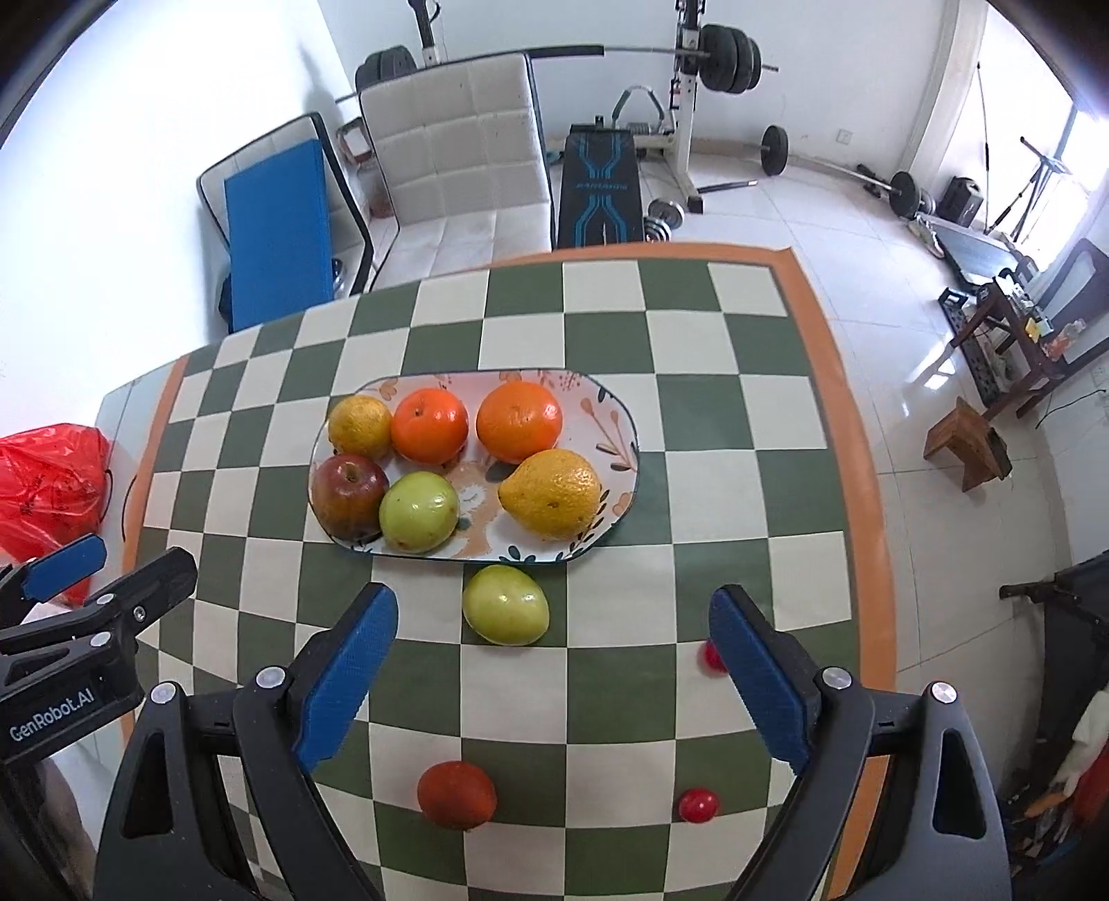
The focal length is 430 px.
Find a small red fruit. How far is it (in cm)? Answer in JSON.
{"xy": [699, 805], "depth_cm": 21.9}
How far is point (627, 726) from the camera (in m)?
0.265
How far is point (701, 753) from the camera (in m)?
0.250
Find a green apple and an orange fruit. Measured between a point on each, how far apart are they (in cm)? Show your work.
Green apple: at (506, 608), depth ~ 26.0 cm
Orange fruit: at (521, 414), depth ~ 29.8 cm
Gap in the image plane ~ 12.6 cm
Depth gap = 29.8 - 26.0 = 3.8 cm
Total distance = sqrt(gap in the image plane**2 + depth gap**2) = sqrt(12.6**2 + 3.8**2) = 13.2 cm
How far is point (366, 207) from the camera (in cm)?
158.9
